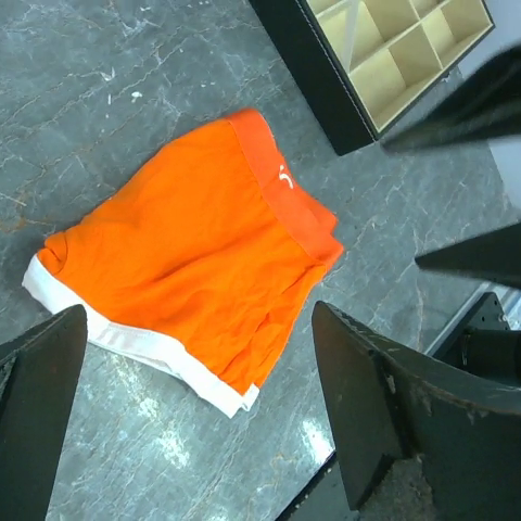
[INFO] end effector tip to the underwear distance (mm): 154
